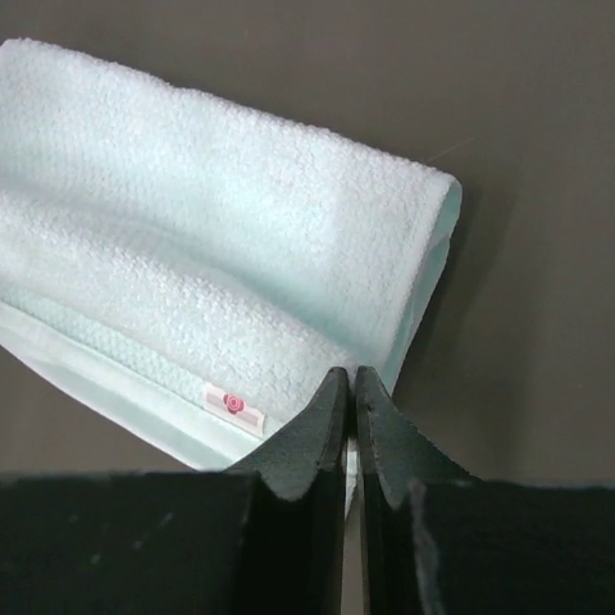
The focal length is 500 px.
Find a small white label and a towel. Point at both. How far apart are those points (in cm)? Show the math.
Small white label: pixel (222, 404), depth: about 19.3 cm
Towel: pixel (177, 250), depth: about 18.9 cm
Difference in the image plane: about 6.1 cm
Depth difference = 19.3 - 18.9 = 0.4 cm
Distance = sqrt(difference in the image plane^2 + depth difference^2) = sqrt(6.1^2 + 0.4^2) = 6.1 cm
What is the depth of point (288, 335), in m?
0.161
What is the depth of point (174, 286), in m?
0.174
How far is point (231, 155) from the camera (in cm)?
19.2
